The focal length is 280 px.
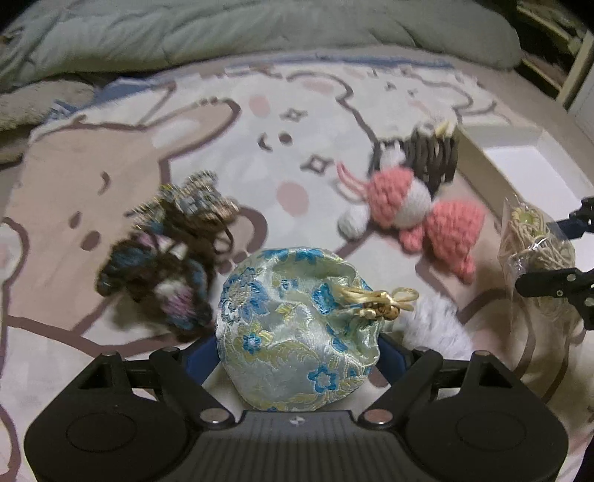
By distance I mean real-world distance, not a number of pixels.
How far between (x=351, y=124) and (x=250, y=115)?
129 millimetres

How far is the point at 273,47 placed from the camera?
1.544 feet

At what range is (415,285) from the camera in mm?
212

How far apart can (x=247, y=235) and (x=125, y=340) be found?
5.17 inches

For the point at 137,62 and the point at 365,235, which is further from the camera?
the point at 137,62

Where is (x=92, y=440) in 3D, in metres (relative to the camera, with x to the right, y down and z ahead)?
(-0.046, 0.038, 0.041)

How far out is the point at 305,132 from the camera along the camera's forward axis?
0.299 meters

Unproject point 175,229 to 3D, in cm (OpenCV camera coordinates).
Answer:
(-8.4, -2.9, 17.7)

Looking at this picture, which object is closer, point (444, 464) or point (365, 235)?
point (444, 464)

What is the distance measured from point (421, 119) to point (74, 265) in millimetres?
484

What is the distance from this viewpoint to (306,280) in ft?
0.444

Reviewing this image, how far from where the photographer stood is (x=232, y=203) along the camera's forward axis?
0.768ft

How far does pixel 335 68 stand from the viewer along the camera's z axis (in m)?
0.390

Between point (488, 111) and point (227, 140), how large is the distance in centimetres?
50.8

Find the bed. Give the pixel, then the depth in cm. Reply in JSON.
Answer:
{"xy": [223, 122], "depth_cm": 30.3}

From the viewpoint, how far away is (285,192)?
0.833 ft

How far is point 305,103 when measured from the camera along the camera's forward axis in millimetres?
329
